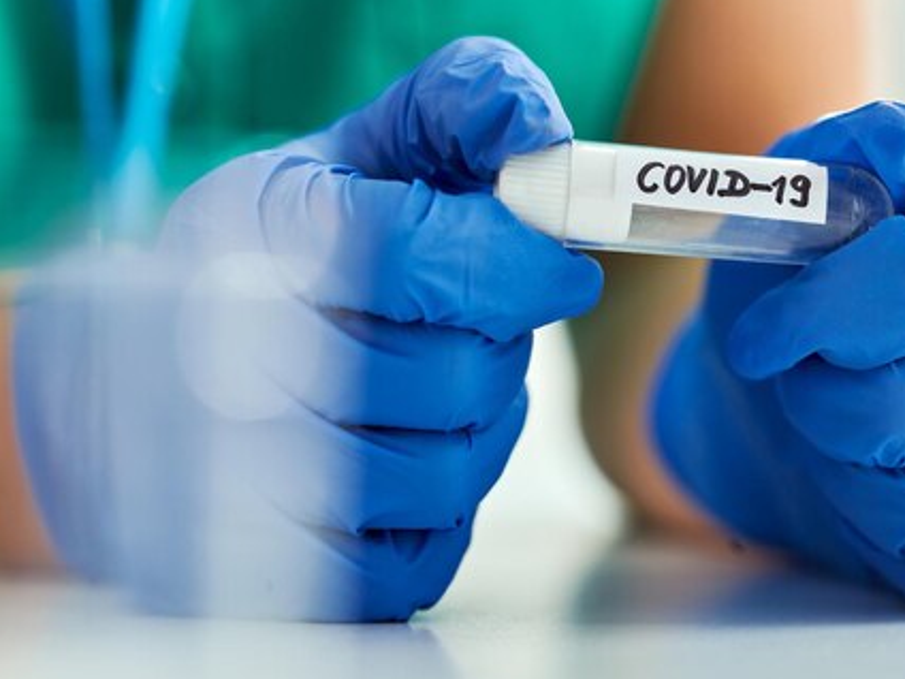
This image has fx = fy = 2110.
[INFO] the clear plastic tube at (x=692, y=201) length estimate (inches): 3
